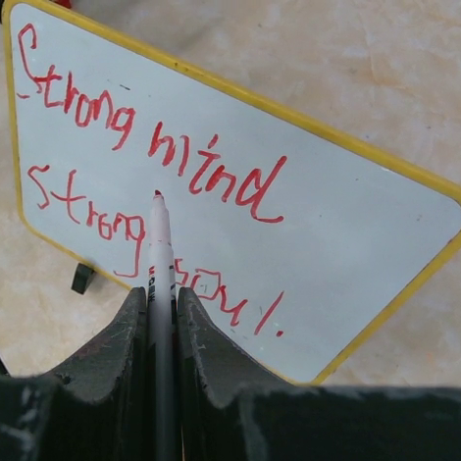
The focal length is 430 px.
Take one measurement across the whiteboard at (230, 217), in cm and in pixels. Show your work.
Real size: about 29.8 cm
Opposite edges: (12, 118), (406, 297)
Size in pixels = sqrt((406 - 12)^2 + (297 - 118)^2) = 433 px
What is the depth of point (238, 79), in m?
0.415
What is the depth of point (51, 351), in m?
0.408
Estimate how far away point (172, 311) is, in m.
0.120
